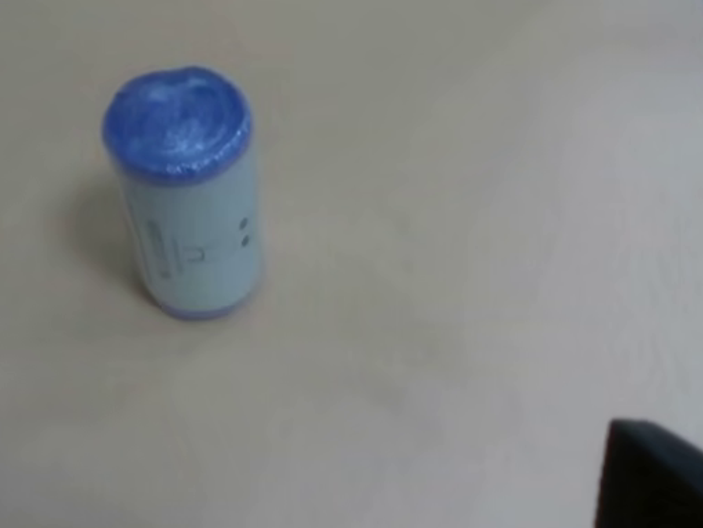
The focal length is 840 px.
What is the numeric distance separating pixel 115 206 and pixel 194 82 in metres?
0.136

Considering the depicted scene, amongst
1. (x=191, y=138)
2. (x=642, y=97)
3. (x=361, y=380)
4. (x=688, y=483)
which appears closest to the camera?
(x=688, y=483)

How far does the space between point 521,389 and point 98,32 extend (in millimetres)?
358

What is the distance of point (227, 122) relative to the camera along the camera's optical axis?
1.187 ft

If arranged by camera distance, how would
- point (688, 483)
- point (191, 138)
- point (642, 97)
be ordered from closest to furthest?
point (688, 483), point (191, 138), point (642, 97)

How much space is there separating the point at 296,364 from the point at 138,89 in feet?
0.506

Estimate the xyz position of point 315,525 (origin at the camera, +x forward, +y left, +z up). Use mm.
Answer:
(382, 16, -119)

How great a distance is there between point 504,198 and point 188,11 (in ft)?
0.829

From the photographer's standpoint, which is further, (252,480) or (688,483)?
(252,480)

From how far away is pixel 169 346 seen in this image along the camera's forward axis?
432mm

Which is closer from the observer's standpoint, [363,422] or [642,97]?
[363,422]

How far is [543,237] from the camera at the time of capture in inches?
19.33

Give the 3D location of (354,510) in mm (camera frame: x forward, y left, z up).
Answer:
(387, -1, -114)

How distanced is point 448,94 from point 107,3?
0.782 ft

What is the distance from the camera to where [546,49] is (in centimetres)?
58.7

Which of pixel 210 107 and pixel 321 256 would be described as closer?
pixel 210 107

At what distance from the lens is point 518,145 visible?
532 mm

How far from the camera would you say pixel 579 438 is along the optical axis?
0.417 metres

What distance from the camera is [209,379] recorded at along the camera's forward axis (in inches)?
16.62

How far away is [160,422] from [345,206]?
0.166m

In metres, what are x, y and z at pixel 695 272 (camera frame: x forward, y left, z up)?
(0.483, -0.194, -0.005)

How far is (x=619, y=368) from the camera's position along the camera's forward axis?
44.3 cm

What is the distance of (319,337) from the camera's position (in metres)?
0.441
